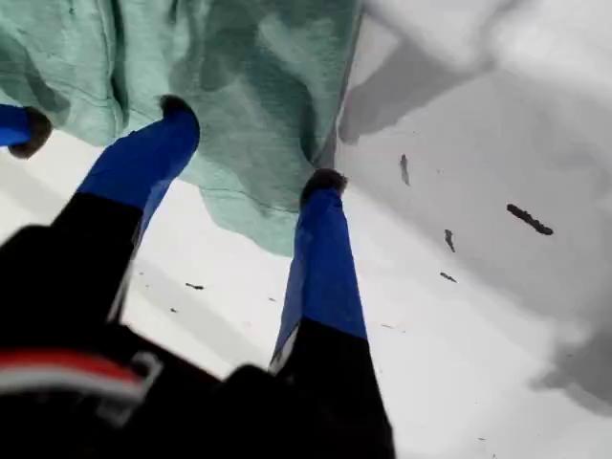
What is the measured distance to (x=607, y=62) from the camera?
0.123 metres

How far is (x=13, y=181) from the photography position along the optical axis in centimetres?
31.5
